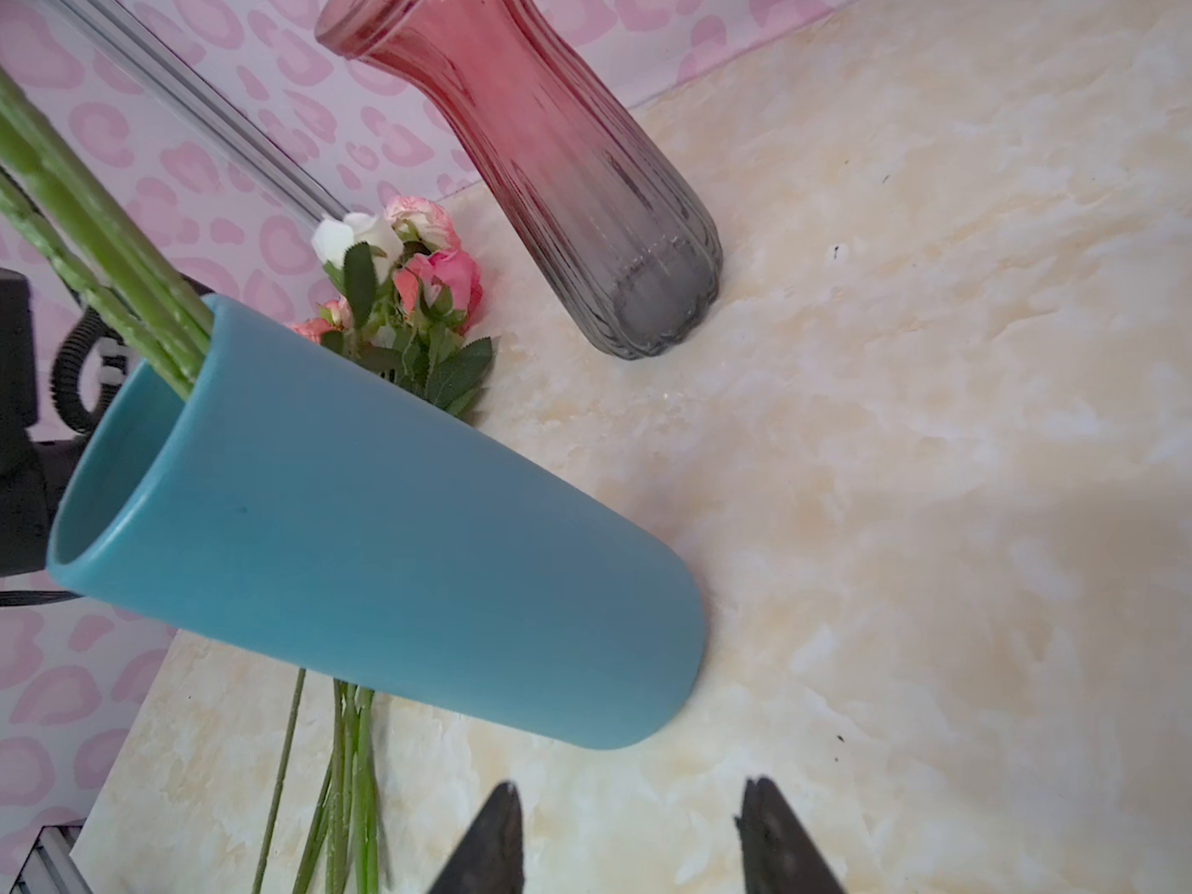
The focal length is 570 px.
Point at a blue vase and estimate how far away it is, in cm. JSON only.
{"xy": [290, 514], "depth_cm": 12.9}
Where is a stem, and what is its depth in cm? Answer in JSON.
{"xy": [268, 843], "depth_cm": 38.0}
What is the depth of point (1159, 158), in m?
0.244
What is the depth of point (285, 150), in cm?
72.5
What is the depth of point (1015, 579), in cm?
21.2
